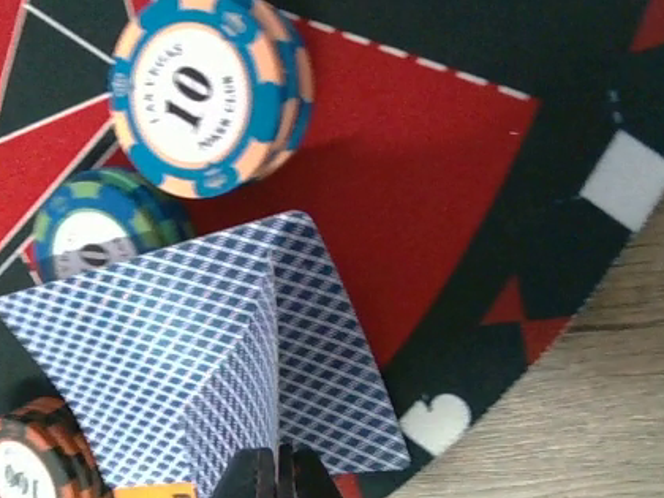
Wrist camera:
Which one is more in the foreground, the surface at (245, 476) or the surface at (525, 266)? The surface at (245, 476)
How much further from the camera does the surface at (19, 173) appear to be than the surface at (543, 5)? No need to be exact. About 5cm
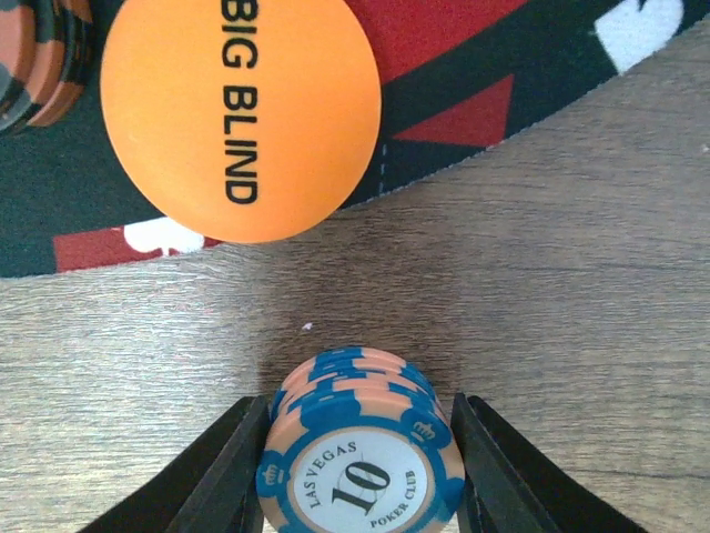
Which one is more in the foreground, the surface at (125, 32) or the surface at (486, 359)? The surface at (125, 32)
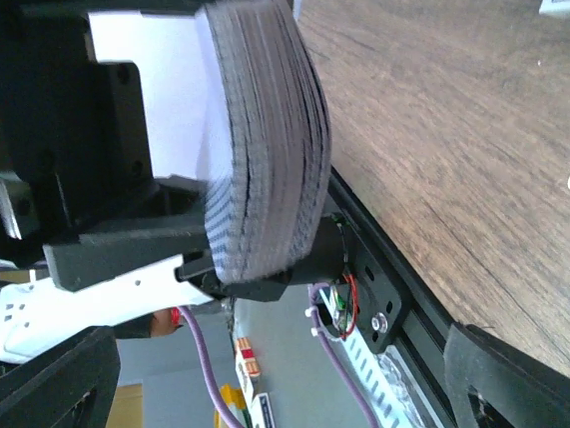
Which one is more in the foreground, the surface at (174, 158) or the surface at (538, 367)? The surface at (538, 367)
